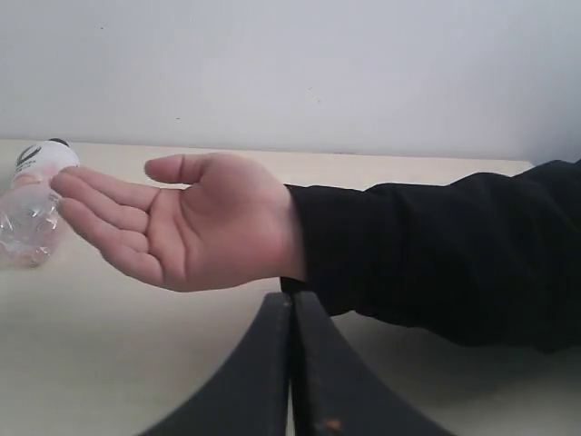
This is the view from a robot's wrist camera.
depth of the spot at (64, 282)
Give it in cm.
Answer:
39.6cm
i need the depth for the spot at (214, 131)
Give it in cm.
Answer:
65.7cm
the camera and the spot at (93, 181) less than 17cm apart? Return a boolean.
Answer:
False
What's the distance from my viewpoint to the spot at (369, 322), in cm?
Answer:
38.1cm
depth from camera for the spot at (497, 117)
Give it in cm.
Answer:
67.1cm
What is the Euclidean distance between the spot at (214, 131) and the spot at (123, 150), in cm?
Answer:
13.0cm
